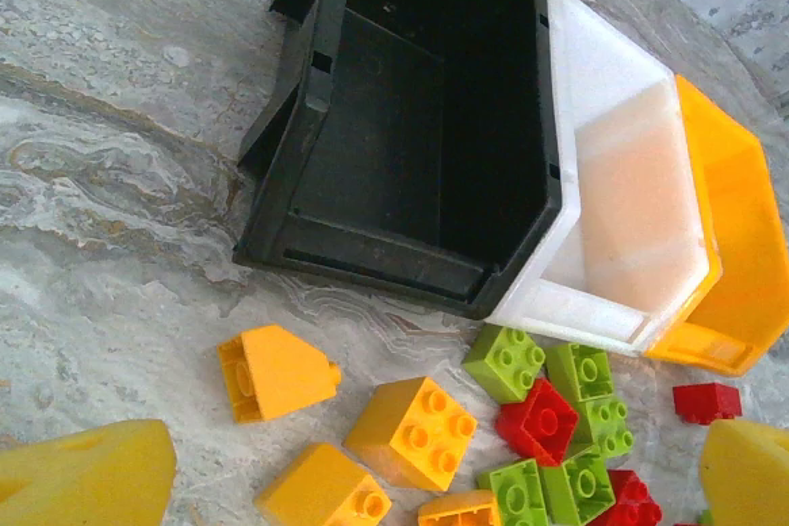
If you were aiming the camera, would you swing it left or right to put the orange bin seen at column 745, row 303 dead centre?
right

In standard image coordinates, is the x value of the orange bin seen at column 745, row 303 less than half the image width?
no

